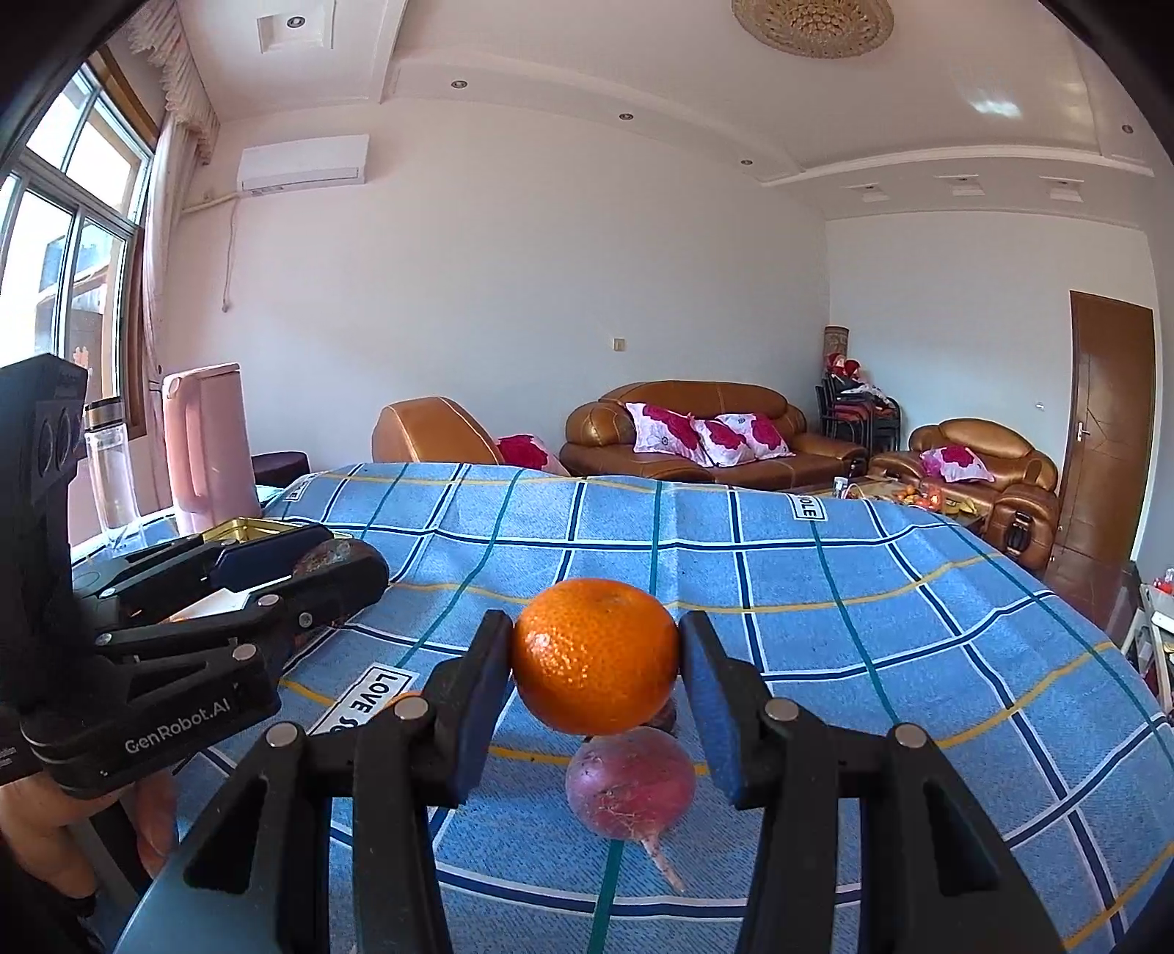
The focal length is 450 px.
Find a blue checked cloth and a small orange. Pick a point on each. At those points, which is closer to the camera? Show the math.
Blue checked cloth: pixel (874, 614), depth ~ 29.1 cm
Small orange: pixel (593, 647), depth ~ 10.2 cm
Depths: 10.2 < 29.1
Answer: small orange
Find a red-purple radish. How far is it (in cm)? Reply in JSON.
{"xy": [633, 783], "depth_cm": 14.3}
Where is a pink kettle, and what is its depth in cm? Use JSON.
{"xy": [210, 465], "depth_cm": 41.0}
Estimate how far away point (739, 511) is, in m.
0.42
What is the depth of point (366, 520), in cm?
46.4
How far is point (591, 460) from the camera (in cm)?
252.1
